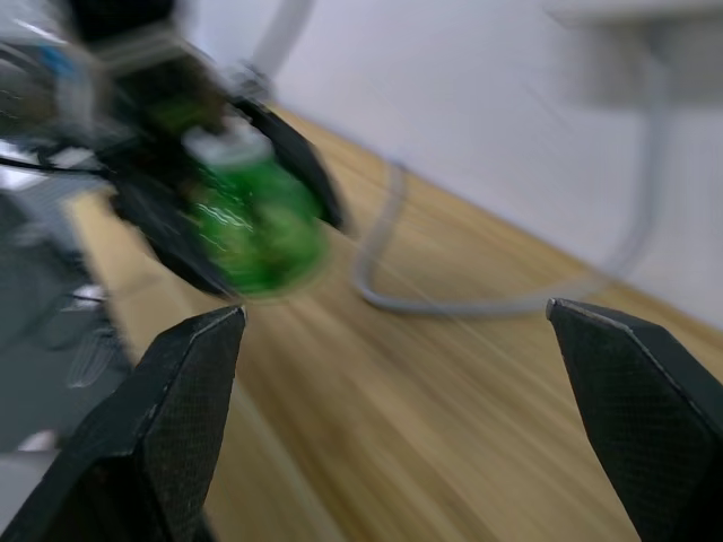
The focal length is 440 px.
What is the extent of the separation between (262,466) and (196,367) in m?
0.249

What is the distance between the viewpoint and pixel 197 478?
0.073 metres

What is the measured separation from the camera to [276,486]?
28.3 centimetres

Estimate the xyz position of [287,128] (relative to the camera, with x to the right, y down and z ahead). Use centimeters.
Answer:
(-3.0, -6.1, 18.3)

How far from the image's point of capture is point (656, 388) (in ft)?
0.219

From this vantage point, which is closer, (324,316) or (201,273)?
(201,273)

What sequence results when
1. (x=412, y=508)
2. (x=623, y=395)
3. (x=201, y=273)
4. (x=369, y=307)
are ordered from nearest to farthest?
1. (x=623, y=395)
2. (x=201, y=273)
3. (x=412, y=508)
4. (x=369, y=307)

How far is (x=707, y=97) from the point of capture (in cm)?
25.1

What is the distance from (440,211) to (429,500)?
0.856ft

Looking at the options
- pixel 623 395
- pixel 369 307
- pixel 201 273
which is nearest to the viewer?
pixel 623 395

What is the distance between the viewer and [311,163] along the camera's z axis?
0.184 m

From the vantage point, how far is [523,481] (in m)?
0.253

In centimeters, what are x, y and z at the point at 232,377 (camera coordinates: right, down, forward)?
(-2.8, 2.3, 9.8)

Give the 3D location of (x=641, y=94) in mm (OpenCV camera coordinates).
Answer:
(181, -117, 279)

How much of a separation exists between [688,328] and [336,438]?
0.249m

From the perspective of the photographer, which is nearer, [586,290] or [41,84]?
[41,84]

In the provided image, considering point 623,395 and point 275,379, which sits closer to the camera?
point 623,395

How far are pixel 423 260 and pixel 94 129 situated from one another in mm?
270

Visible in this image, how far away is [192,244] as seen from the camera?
16.1 centimetres

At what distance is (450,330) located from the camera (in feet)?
1.099

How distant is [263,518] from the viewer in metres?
0.271

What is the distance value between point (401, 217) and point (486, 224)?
83 mm

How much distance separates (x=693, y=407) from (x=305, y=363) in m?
0.305
